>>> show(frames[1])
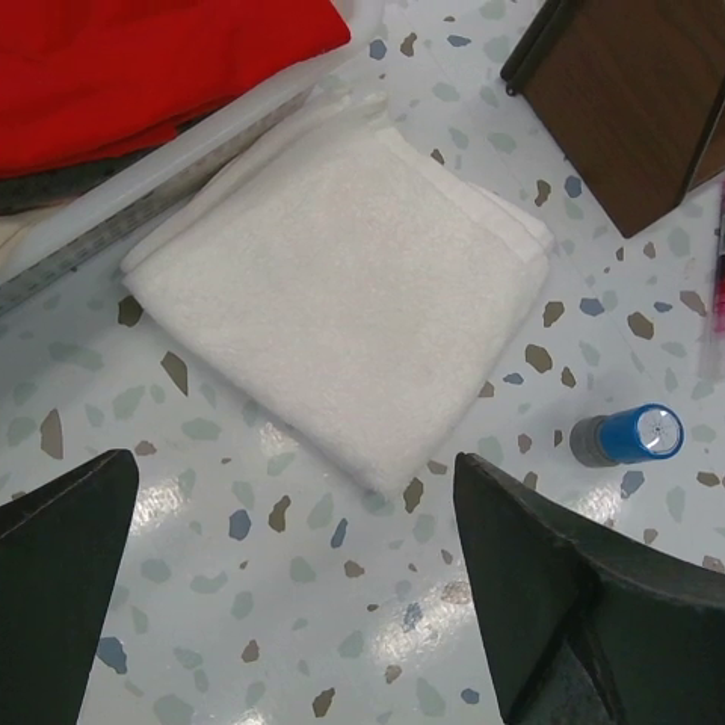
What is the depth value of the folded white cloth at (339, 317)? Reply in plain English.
The z-distance from the camera to the folded white cloth at (339, 317) is 0.313m.
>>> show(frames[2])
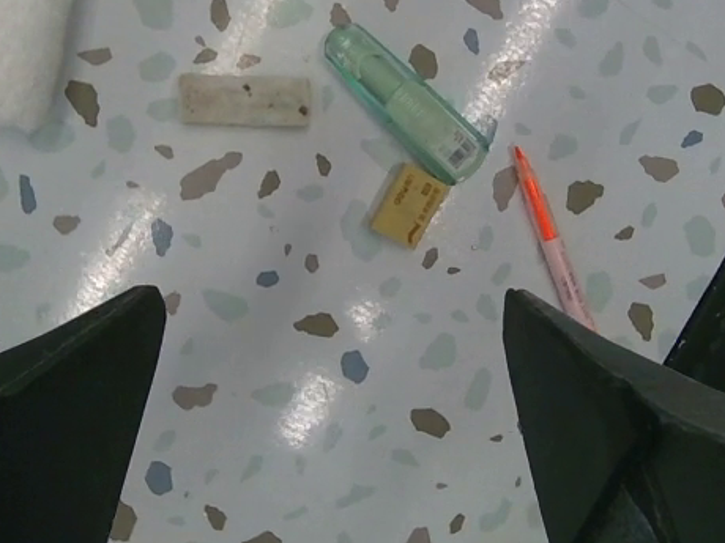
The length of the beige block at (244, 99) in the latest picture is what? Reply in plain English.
The overall length of the beige block at (244, 99) in the latest picture works out to 0.054m.
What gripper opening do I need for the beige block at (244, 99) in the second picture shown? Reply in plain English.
The breadth of the beige block at (244, 99) in the second picture shown is about 0.021m.
